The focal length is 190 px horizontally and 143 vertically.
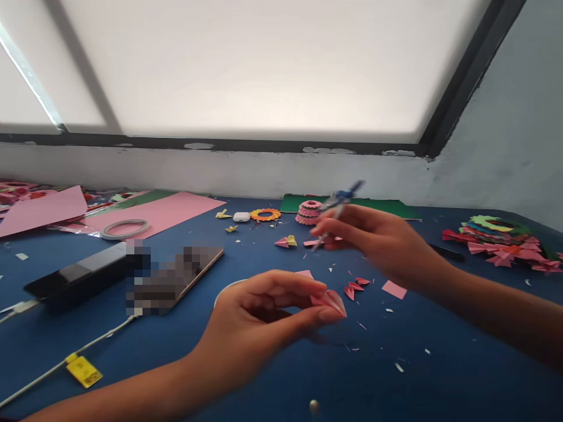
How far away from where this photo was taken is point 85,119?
0.59 m

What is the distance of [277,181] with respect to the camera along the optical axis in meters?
0.65

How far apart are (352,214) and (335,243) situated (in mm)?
42

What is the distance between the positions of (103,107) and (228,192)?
18.34 inches

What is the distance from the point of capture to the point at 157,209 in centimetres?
54.3

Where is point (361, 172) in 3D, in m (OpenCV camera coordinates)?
(0.252, -0.162, 0.599)

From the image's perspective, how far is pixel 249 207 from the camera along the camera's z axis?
0.57 metres

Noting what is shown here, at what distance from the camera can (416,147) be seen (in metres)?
0.56

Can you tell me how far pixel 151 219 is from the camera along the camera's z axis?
1.601ft

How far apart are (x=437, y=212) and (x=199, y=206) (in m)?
0.74

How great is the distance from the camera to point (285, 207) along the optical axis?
0.58 meters

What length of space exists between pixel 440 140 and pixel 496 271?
0.45 meters

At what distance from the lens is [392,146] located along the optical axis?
55.5 centimetres

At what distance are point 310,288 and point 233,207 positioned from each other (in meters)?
0.48

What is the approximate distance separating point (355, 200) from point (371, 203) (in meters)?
0.05

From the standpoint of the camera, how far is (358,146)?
1.815 feet

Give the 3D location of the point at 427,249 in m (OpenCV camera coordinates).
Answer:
(0.119, 0.041, 0.155)

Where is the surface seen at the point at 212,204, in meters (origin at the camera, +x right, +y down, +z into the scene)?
(-0.218, -0.029, 0.602)
